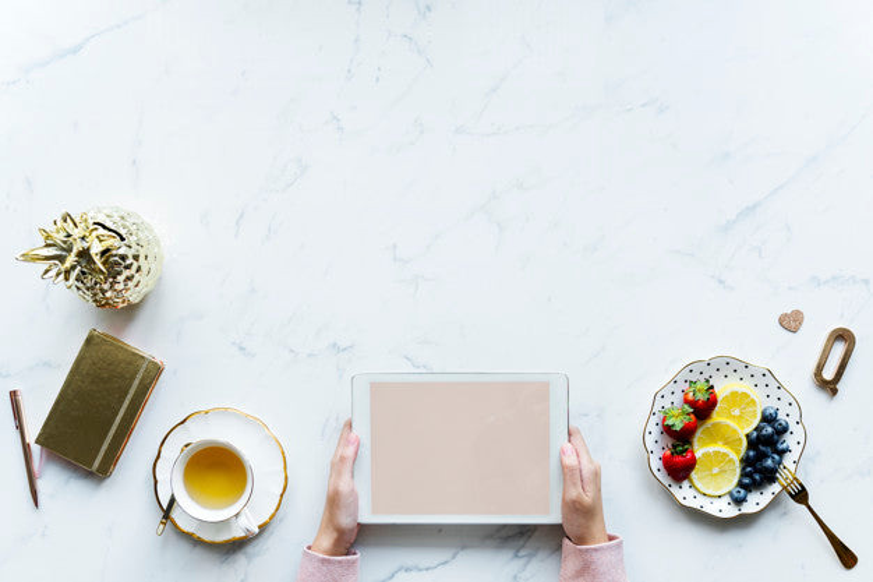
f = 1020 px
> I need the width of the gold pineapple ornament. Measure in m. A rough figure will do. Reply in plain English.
The estimated width of the gold pineapple ornament is 0.10 meters.
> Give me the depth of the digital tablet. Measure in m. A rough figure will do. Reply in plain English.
Measured from the camera, the digital tablet is 1.12 meters away.
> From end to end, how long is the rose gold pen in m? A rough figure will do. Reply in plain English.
A ruler laid along the rose gold pen would read about 0.13 meters.
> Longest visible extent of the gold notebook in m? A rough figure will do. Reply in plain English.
The longest measurement of the gold notebook is around 0.14 meters.
